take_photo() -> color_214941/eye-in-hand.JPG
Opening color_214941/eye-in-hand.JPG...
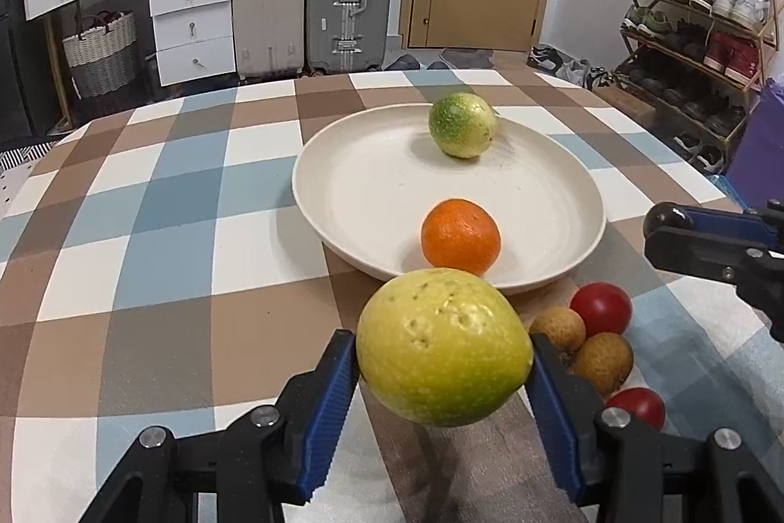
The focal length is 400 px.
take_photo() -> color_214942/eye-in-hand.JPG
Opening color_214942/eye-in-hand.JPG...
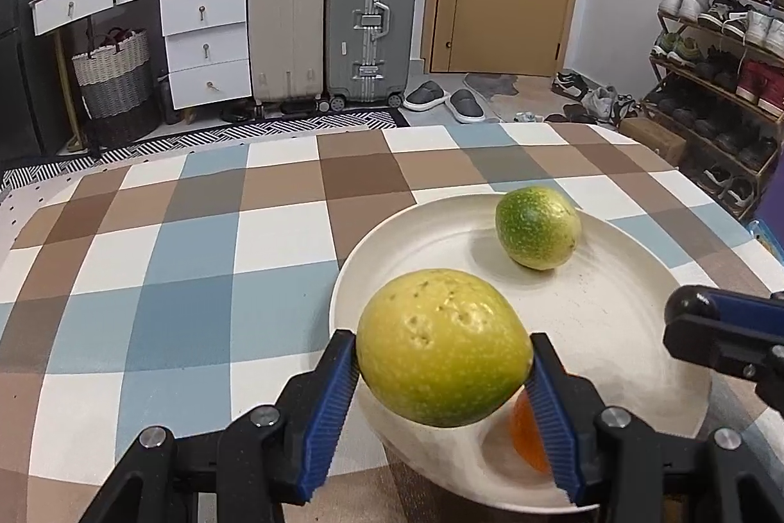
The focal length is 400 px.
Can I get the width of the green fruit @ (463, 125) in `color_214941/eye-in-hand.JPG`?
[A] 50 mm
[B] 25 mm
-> [A] 50 mm
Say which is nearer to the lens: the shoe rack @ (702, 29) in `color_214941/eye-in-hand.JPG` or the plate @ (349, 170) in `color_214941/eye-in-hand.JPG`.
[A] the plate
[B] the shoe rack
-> [A] the plate
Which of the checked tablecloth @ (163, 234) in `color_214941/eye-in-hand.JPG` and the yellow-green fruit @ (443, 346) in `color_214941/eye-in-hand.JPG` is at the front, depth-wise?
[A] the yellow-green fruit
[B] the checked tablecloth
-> [A] the yellow-green fruit
